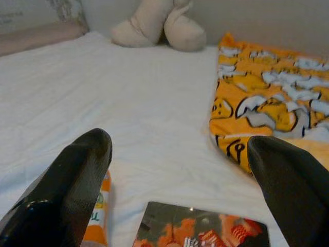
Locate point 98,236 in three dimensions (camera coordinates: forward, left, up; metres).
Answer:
(0.206, 0.066, -0.112)

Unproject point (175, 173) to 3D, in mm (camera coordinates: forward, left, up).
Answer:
(328, -15, -79)

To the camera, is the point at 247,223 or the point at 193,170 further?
the point at 193,170

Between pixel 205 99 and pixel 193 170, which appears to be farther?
pixel 205 99

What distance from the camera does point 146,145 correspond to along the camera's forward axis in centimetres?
38.0

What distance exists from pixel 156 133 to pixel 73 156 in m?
0.345

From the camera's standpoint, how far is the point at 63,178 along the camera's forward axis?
62 mm

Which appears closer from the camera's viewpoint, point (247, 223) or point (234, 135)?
point (247, 223)

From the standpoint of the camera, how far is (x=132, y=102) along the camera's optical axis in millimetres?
520

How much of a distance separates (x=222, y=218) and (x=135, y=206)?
4.31 inches

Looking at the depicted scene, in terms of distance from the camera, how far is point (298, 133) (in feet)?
1.405

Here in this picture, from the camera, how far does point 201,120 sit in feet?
1.525

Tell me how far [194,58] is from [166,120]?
0.497 meters

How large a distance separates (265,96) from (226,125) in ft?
0.707

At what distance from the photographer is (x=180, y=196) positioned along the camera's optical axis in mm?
291

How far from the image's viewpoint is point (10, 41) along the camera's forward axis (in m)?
0.835

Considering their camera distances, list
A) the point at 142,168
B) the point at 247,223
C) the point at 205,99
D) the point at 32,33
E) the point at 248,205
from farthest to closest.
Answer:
the point at 32,33 > the point at 205,99 > the point at 142,168 > the point at 248,205 > the point at 247,223

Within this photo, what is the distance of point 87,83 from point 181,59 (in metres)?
0.403

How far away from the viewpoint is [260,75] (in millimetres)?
704

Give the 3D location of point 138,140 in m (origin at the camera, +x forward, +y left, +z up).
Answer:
(0.392, 0.051, -0.034)

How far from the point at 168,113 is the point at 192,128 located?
7.7cm

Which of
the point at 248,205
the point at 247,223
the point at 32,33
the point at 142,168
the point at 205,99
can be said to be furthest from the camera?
the point at 32,33

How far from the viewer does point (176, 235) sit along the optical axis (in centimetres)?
23.2
